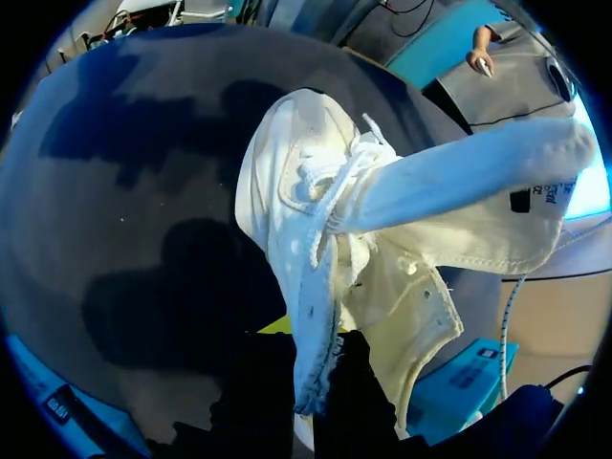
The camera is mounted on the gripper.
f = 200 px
The difference in camera distance, pixel (316, 81) minus pixel (202, 109), is 6.1 cm.
The difference in camera distance, pixel (402, 96) minus pixel (174, 98), is 15.2 cm.
The camera depth at pixel (191, 106) is 17.5 cm.
Relative to the camera, pixel (145, 147) sits at a depth of 15.4 cm.
The distance between the lens and pixel (240, 151) is 19.2 cm.
